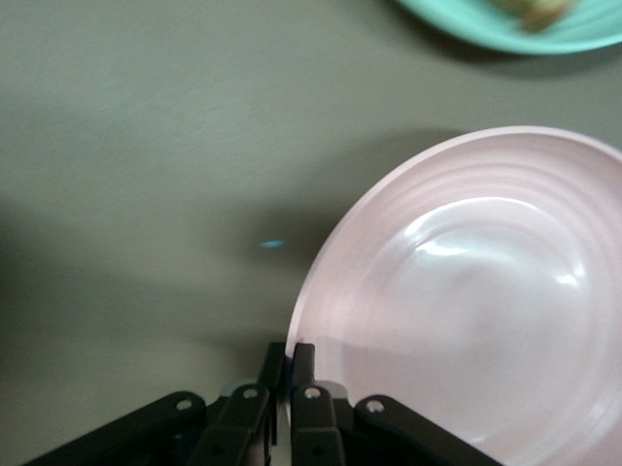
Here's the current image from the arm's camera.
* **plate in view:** Yes
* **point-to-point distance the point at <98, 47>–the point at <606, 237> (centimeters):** 25.8
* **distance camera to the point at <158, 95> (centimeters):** 17.7
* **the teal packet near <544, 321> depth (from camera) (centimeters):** Can't see any teal packet
